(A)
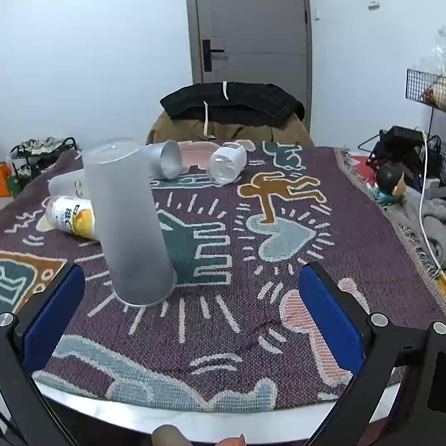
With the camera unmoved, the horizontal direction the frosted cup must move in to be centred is right.
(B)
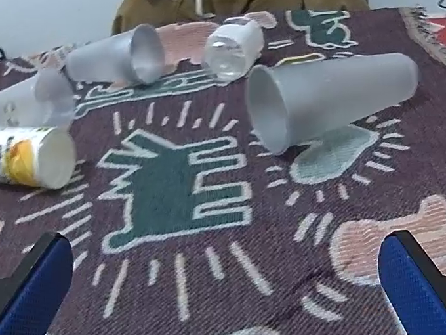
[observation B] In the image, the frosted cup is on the right.
